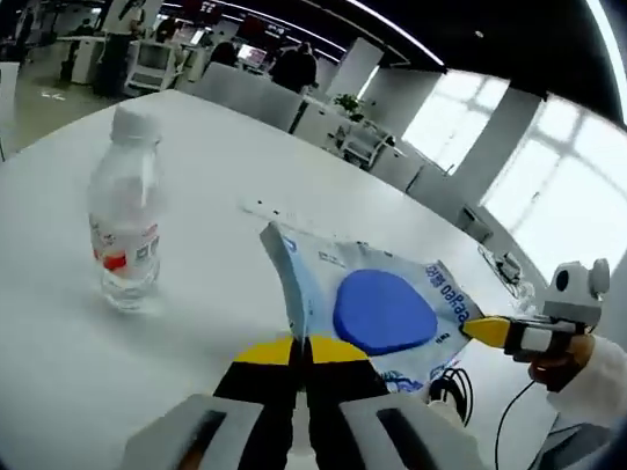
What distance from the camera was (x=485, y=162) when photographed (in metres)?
2.357

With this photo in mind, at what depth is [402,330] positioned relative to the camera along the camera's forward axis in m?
0.173

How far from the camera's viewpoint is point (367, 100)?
5.638 m

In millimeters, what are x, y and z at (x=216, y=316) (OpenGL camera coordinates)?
(-97, -83, -223)

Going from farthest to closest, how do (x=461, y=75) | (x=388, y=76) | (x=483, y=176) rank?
(x=388, y=76), (x=461, y=75), (x=483, y=176)

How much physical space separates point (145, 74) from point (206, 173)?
95.22 inches

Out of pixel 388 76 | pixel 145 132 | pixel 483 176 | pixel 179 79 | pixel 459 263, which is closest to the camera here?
pixel 145 132

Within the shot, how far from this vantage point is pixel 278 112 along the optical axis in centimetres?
92.3

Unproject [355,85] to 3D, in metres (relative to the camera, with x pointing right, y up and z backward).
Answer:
(0.999, 3.430, -4.817)

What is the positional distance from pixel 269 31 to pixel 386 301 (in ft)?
11.297

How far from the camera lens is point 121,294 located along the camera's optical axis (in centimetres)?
14.7

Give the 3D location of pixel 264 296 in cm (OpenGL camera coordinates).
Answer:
(-5.6, -7.2, -27.5)

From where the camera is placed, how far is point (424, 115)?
12.116 feet

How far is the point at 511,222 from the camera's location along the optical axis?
1.927 m

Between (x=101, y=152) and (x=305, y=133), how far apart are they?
9.514 ft

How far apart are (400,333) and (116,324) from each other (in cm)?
24.2

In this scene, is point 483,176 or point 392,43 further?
point 392,43

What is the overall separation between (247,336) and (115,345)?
13.2 cm

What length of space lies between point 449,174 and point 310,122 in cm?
197.0

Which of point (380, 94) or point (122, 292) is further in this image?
point (380, 94)

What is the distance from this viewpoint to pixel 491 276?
3.079 ft

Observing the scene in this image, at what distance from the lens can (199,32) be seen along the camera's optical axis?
2.157m

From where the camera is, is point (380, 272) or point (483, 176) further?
point (483, 176)
